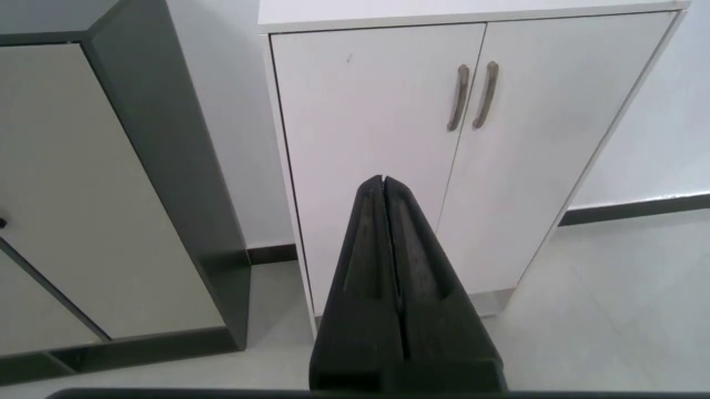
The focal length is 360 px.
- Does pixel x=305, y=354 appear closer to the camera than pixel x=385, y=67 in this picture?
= No
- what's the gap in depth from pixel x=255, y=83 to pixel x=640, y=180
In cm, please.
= 43.6
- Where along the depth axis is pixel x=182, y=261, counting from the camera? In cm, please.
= 63.9
